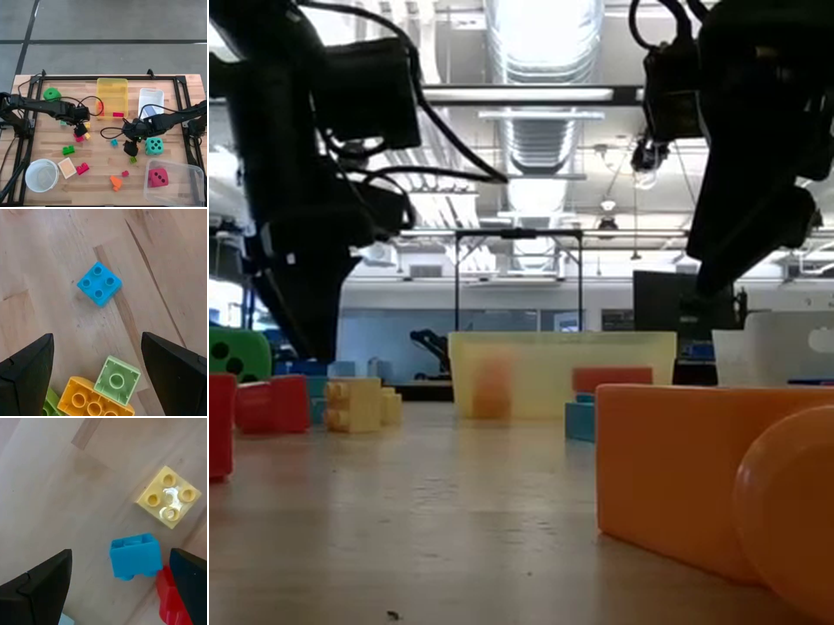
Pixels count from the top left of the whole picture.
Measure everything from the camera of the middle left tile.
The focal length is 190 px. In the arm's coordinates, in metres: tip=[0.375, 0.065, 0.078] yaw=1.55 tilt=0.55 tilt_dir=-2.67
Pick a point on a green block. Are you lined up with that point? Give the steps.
Green block: at (117, 378)
Where the gripper would land: (117, 340)
Offset right in the image ~ 0.002 m
Offset up in the image ~ -0.034 m
Image right, in the arm's axes = (cos(yaw), sin(yaw)) = (cos(1.55), sin(1.55)) = (0.021, 1.000)
Image up, in the arm's axes = (-sin(yaw), cos(yaw)) = (-1.000, 0.021)
Move = offset right * image right + offset up * image up = 0.002 * (0.021, 1.000) + (-0.034) * (-1.000, 0.021) = (0.034, 0.001) m
Goal = tip + move = (0.375, 0.065) + (0.034, 0.001) = (0.409, 0.066) m
Distance to move = sqrt(0.034**2 + 0.001**2) = 0.034 m
Lined up (within 0.02 m)? 0.034 >= 0.02, so no
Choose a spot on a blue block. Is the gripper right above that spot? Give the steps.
Blue block: at (99, 283)
Where the gripper would land: (117, 340)
Offset right in the image ~ -0.014 m
Offset up in the image ~ 0.054 m
Image right, in the arm's axes = (cos(yaw), sin(yaw)) = (cos(1.55), sin(1.55)) = (0.021, 1.000)
Image up, in the arm's axes = (-sin(yaw), cos(yaw)) = (-1.000, 0.021)
Move = offset right * image right + offset up * image up = -0.014 * (0.021, 1.000) + 0.054 * (-1.000, 0.021) = (-0.054, -0.013) m
Goal = tip + move = (0.375, 0.065) + (-0.054, -0.013) = (0.321, 0.052) m
Distance to move = sqrt((-0.054)**2 + (-0.013)**2) = 0.056 m
Lined up (within 0.02 m)? 0.056 >= 0.02, so no
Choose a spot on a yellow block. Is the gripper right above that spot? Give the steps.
Yellow block: at (87, 401)
Where the gripper would land: (117, 340)
Offset right in the image ~ -0.026 m
Offset up in the image ~ -0.058 m
Image right, in the arm's axes = (cos(yaw), sin(yaw)) = (cos(1.55), sin(1.55)) = (0.021, 1.000)
Image up, in the arm's axes = (-sin(yaw), cos(yaw)) = (-1.000, 0.021)
Move = offset right * image right + offset up * image up = -0.026 * (0.021, 1.000) + (-0.058) * (-1.000, 0.021) = (0.057, -0.027) m
Goal = tip + move = (0.375, 0.065) + (0.057, -0.027) = (0.432, 0.038) m
Distance to move = sqrt(0.057**2 + (-0.027)**2) = 0.063 m
Lined up (within 0.02 m)? 0.063 >= 0.02, so no
